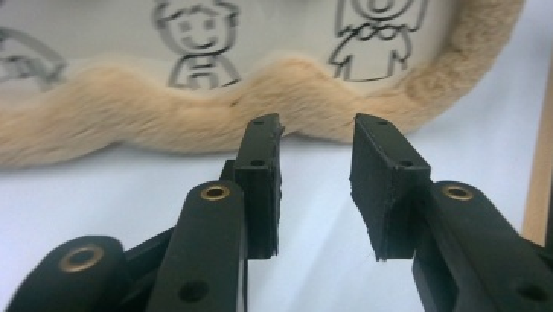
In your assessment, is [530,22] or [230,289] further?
[530,22]

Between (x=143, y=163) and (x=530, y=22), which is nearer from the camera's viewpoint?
(x=143, y=163)

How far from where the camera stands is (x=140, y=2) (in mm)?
138

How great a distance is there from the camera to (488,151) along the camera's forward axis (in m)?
0.21

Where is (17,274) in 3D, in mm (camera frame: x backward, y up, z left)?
(-145, -50, 109)

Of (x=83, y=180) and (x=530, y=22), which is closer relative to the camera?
(x=83, y=180)

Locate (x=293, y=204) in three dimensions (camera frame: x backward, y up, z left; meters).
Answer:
(-0.174, -0.026, -0.009)

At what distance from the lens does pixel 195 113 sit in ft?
0.53

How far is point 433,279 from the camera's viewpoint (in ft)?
0.24

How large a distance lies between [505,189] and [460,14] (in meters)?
0.11

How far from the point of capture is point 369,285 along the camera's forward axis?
0.507ft

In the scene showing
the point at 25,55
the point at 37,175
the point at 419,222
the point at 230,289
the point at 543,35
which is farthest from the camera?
the point at 543,35

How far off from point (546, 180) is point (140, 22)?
9.89 inches

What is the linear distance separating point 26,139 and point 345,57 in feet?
0.50

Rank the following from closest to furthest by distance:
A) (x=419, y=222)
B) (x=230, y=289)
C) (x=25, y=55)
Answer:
(x=230, y=289) → (x=419, y=222) → (x=25, y=55)

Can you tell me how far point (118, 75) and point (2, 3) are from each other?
4.6 centimetres

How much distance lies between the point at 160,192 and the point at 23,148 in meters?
0.06

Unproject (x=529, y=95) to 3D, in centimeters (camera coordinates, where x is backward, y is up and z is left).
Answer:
(-24.2, 4.7, -19.5)

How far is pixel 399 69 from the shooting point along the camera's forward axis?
0.17 metres

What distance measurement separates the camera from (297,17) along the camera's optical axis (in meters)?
0.15

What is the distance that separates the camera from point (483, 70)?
163mm

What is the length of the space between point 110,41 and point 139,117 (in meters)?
0.03

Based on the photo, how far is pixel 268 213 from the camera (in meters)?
0.09
